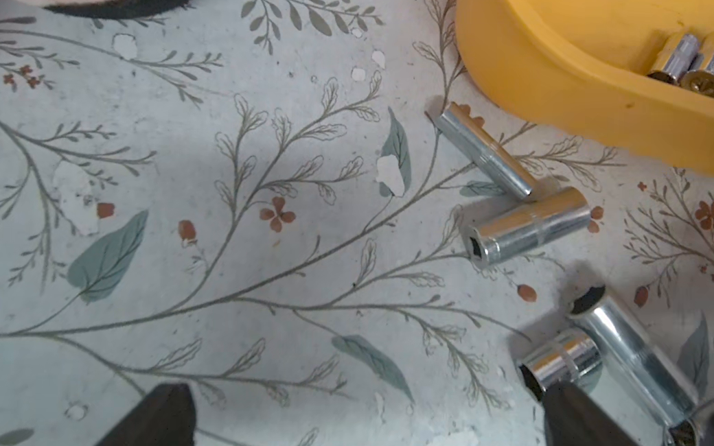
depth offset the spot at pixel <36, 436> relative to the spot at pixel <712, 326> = -3 cm.
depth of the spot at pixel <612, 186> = 19 cm.
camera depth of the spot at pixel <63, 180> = 17 cm.
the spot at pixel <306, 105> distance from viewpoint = 18 cm.
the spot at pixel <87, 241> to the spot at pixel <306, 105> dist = 9 cm.
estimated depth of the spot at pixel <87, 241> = 17 cm.
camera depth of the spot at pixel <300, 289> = 17 cm.
